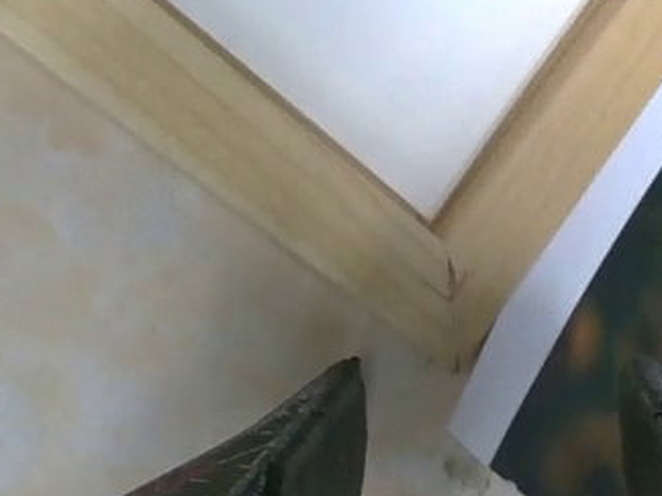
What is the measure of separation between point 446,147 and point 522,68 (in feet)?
0.07

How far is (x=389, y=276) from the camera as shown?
143 mm

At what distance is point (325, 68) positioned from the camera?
144mm

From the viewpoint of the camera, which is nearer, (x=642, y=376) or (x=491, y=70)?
(x=642, y=376)

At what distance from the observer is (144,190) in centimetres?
14.1

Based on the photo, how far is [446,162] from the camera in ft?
0.49

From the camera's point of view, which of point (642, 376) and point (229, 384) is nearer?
point (642, 376)

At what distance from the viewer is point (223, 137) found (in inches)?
5.30

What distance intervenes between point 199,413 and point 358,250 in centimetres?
3.7

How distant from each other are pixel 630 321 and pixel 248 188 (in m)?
0.08

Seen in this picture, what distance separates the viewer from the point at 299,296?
0.491 feet

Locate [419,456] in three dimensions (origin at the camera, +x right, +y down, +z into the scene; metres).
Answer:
(0.016, 0.038, 0.161)

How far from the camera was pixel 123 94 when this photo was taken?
129 millimetres

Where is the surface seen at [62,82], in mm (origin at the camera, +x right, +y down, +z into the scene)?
(-37, -23, 135)

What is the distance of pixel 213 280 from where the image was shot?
145mm

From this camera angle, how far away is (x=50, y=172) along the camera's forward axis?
13.7 cm

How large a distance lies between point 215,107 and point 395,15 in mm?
34

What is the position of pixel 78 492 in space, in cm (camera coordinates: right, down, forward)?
(-3.7, 3.7, 14.4)

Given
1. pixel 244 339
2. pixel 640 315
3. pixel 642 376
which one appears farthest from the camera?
pixel 640 315

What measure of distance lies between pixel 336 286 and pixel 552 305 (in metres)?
0.04

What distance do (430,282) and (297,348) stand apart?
2.5cm

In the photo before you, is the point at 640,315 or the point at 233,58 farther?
the point at 640,315

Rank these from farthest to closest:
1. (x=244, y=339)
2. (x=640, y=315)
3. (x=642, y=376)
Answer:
(x=640, y=315) > (x=244, y=339) > (x=642, y=376)
